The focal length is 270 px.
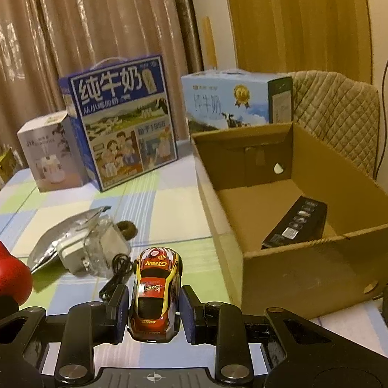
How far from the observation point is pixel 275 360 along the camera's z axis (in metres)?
0.07

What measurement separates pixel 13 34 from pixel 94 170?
142.5 cm

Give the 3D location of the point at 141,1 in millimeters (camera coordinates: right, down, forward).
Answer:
(-242, -1105, 1277)

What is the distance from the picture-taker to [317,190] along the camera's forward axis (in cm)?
48.6

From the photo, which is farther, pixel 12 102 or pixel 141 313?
pixel 12 102

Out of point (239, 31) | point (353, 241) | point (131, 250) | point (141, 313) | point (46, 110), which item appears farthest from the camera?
point (46, 110)

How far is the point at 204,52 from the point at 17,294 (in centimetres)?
151.8

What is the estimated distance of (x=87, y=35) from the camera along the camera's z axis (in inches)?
52.61

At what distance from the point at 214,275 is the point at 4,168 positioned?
3.916ft

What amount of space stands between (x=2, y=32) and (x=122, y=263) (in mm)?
1746

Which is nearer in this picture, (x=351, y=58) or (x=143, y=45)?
(x=351, y=58)

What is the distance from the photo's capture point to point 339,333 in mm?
274

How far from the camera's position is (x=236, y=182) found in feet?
1.89

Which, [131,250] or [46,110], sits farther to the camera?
[46,110]

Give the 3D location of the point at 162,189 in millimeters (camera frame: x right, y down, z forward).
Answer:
(-68, -10, 612)

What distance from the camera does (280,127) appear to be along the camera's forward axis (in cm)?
52.7

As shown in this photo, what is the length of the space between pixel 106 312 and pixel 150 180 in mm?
572

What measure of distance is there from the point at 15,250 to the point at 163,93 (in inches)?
19.30

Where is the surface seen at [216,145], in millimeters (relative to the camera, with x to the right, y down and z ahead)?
(44, -93, 529)

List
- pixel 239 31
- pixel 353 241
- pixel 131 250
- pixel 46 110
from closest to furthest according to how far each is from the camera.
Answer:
pixel 353 241 → pixel 131 250 → pixel 239 31 → pixel 46 110

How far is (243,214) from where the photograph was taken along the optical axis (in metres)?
0.51

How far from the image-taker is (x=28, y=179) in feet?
2.50

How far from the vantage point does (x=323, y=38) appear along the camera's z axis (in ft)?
2.34
